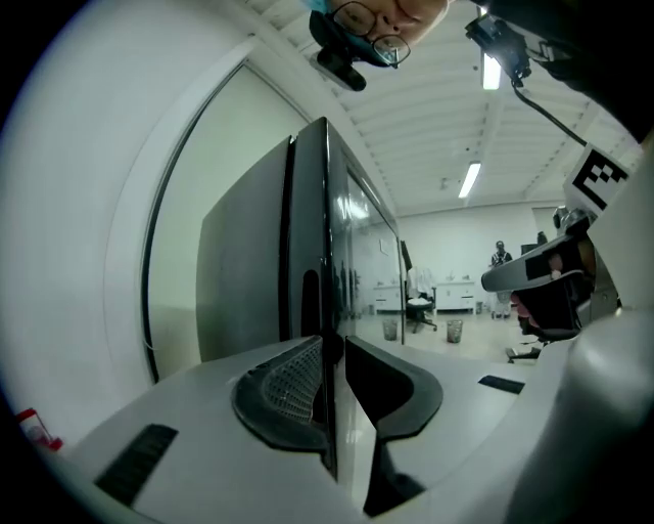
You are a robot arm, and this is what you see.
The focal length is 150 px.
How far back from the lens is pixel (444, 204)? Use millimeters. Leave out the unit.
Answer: 3566
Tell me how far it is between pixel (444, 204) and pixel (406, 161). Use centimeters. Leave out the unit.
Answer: 208.0
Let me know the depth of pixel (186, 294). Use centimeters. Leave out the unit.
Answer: 49.9
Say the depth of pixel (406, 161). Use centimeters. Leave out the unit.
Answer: 244.7
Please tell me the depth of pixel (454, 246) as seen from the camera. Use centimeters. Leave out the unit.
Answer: 342.9
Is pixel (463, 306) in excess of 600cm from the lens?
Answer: no
